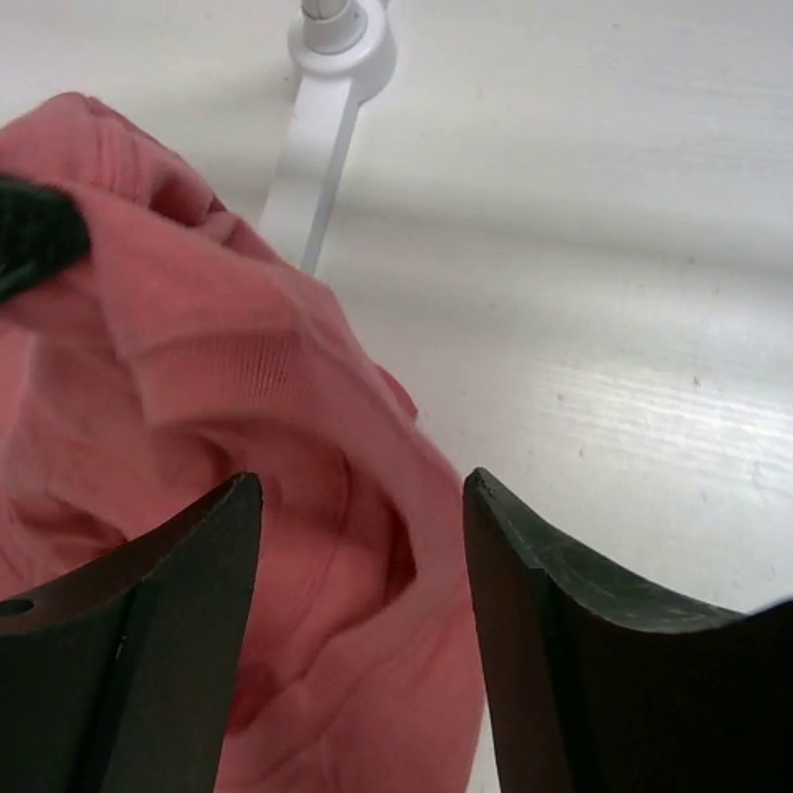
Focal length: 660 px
jaw tips to the cloth near (179, 362) forward along the gripper's pointing direction: 0.016 m
